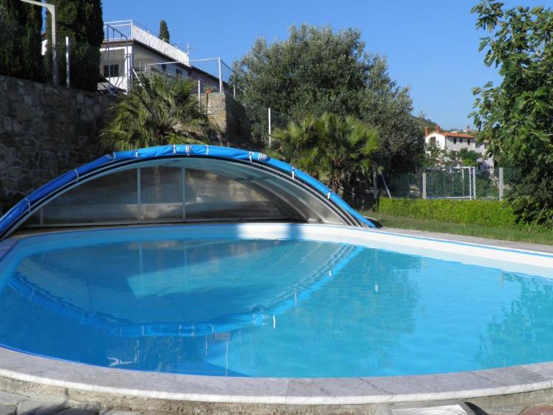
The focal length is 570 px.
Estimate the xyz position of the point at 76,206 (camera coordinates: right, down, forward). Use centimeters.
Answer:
(-479, -3, 1370)

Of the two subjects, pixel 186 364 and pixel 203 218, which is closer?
pixel 186 364

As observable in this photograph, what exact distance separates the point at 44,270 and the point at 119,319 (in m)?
3.52

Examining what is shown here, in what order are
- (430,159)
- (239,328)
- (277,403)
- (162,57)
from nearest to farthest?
(277,403), (239,328), (162,57), (430,159)

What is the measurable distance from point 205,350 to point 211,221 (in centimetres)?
1031

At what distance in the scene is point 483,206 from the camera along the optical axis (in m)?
13.7

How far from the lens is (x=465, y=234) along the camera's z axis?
11.8 metres

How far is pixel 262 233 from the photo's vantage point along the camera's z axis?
13.7 meters

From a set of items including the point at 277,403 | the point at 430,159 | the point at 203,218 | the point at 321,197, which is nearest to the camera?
the point at 277,403

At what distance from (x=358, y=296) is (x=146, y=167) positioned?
28.7 feet

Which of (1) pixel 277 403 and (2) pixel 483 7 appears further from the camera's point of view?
(2) pixel 483 7

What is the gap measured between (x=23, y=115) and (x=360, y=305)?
33.5 ft

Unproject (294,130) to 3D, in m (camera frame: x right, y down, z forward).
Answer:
(0.51, -2.23, 16.48)

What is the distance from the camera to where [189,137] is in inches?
613

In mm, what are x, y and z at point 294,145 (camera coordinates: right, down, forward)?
(519, -1808, 16683)

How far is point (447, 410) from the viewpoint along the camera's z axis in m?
2.77

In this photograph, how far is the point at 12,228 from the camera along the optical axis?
10770 mm

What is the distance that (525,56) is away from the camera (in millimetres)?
10125

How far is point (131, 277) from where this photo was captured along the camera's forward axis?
27.9 feet

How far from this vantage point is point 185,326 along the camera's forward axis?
581 centimetres

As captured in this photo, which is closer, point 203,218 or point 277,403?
point 277,403

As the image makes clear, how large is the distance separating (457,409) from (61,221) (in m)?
12.2

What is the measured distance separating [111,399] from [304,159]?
13.8 metres
